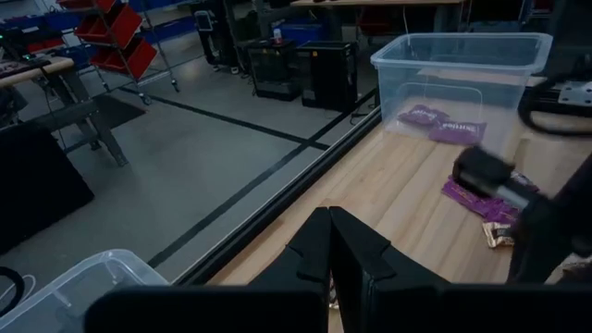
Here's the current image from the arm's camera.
**Calculate the distance from point (14, 89) to point (474, 252).
[A] 7.95 meters
[B] 3.75 meters
[C] 16.88 meters**
B

**What's the distance from my viewpoint to point (128, 153)?
[A] 2.57 meters
[B] 1.44 meters**
A

**How much distance lies between point (464, 219) and point (128, 153), point to point?
[A] 1.36 meters
[B] 2.76 meters
[C] 1.94 meters**
B

